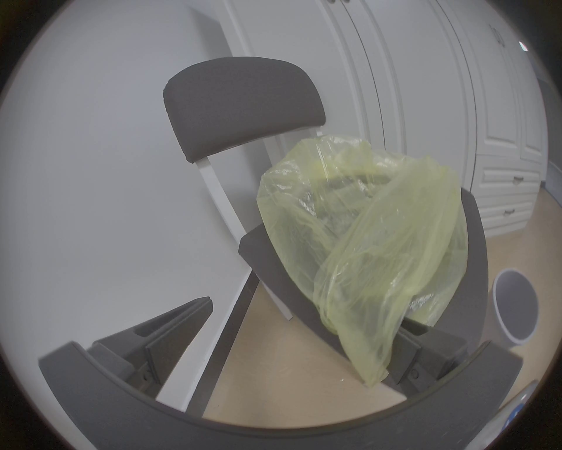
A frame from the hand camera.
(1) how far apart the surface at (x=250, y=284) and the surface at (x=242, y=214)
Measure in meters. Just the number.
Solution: 0.331
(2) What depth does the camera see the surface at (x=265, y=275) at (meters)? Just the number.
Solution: 0.207
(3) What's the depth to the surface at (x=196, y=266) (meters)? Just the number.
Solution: 0.448
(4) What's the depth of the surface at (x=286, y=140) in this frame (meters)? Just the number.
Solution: 0.473
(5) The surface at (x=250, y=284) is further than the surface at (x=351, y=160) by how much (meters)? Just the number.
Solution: 0.440
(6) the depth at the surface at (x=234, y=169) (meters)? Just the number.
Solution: 0.653
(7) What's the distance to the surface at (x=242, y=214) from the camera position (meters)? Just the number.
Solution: 0.692
